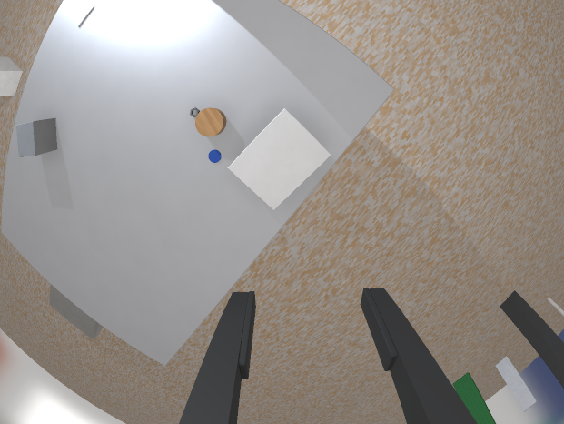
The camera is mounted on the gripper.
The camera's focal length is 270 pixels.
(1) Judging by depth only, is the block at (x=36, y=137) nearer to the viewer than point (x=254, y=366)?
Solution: Yes
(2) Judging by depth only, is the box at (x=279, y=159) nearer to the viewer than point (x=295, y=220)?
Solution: Yes
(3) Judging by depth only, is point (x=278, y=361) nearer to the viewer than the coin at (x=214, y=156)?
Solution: No
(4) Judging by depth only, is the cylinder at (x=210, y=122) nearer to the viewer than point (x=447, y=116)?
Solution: Yes
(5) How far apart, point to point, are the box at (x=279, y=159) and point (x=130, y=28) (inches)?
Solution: 13.5
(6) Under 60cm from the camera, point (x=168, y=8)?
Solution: Yes
